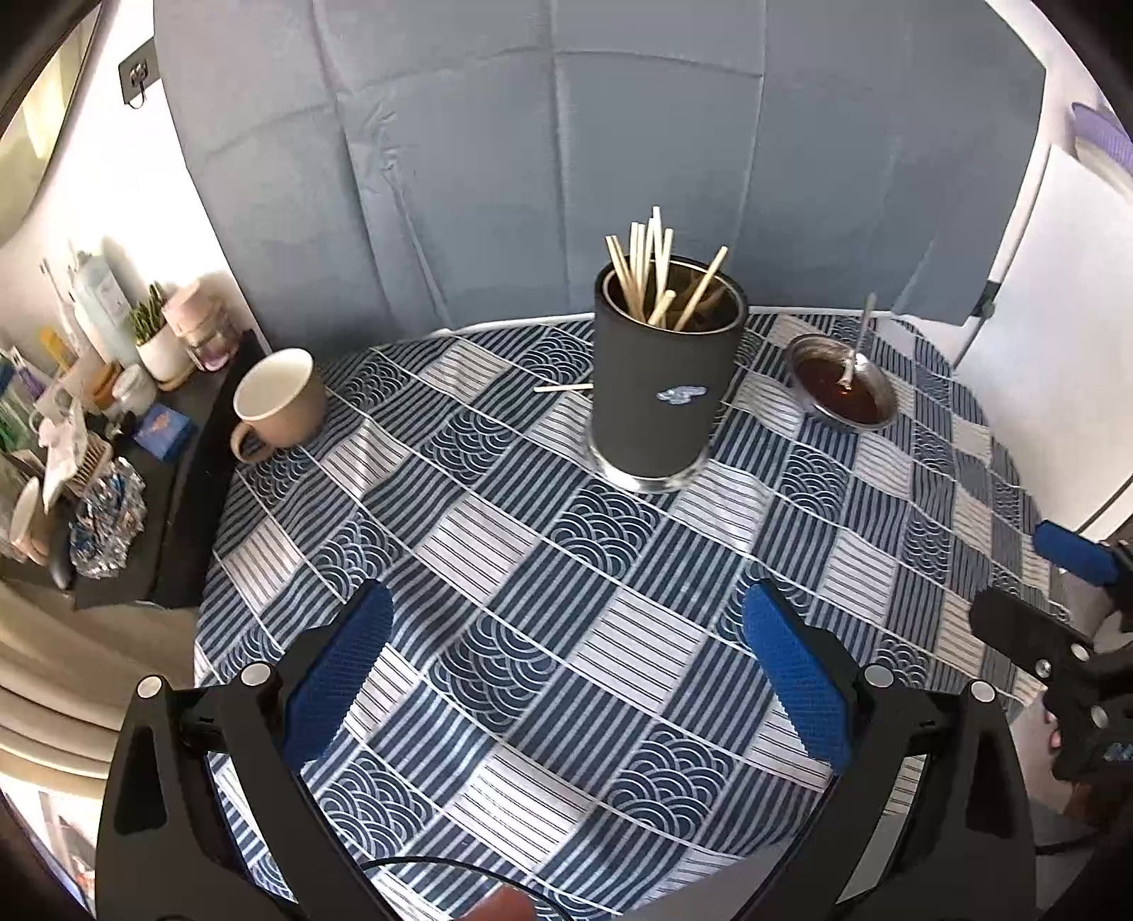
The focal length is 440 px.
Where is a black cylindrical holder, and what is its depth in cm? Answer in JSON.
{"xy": [658, 382], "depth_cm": 27.4}
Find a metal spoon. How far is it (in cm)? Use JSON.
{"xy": [871, 302], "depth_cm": 43.6}
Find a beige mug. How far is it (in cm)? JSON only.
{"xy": [269, 401], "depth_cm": 37.4}
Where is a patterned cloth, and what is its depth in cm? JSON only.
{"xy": [568, 718], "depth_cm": 26.3}
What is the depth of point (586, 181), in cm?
35.9
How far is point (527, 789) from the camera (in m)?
0.23
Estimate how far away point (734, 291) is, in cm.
28.1
